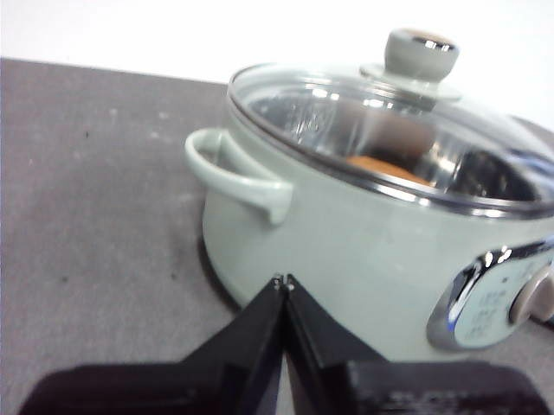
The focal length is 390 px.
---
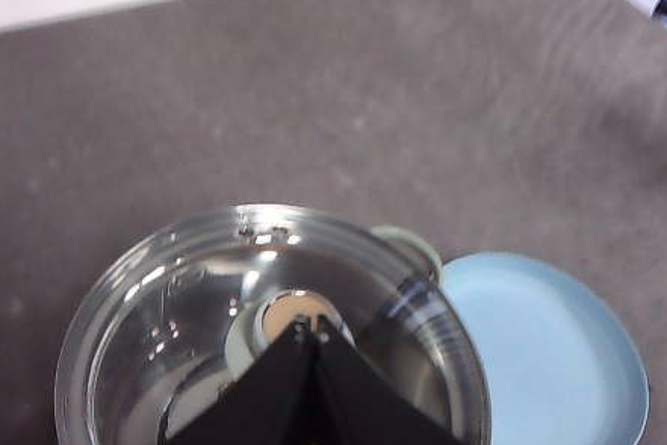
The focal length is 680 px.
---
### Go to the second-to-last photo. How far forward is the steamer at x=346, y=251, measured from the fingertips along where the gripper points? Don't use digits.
Seven centimetres.

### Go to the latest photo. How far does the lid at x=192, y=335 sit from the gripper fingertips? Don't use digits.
Thirty-four centimetres.

